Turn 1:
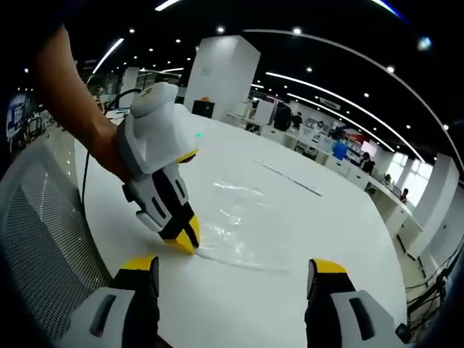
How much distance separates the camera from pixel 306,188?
Around 52.8 centimeters.

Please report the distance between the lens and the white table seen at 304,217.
About 35.8 centimeters from the camera.

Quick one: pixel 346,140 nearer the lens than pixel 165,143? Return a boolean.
false

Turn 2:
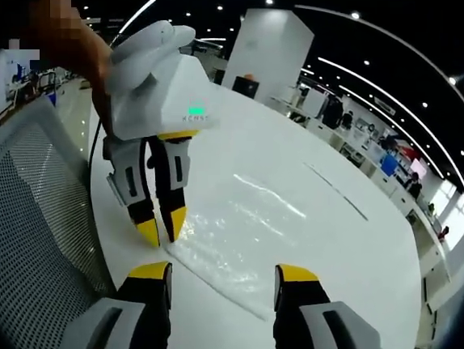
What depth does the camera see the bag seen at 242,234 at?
It's about 23.6 centimeters away.

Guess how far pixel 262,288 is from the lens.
Looks like 17.4 centimeters.

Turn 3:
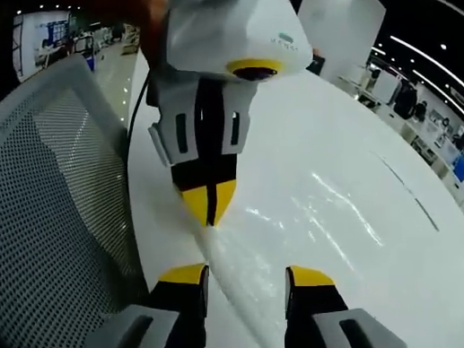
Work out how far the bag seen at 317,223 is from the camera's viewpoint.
Its depth is about 21.9 centimeters.

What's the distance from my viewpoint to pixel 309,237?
I'd say 20.1 centimeters.

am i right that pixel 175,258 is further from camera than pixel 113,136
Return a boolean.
false

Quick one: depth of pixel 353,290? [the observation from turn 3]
Roughly 15.5 centimeters from the viewpoint.

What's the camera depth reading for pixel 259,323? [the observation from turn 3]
Pixel 259,323 sits about 12.6 centimeters away.

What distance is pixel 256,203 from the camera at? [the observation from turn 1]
Looks like 35.7 centimeters.

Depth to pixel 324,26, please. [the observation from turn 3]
About 167.8 centimeters from the camera.

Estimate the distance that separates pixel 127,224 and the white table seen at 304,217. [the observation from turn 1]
Around 38.9 centimeters.

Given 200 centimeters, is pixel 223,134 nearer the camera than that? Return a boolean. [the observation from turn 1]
true

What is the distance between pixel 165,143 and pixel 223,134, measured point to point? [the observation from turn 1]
Just about 82.7 centimeters.

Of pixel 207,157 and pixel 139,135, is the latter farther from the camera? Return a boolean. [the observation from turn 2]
false

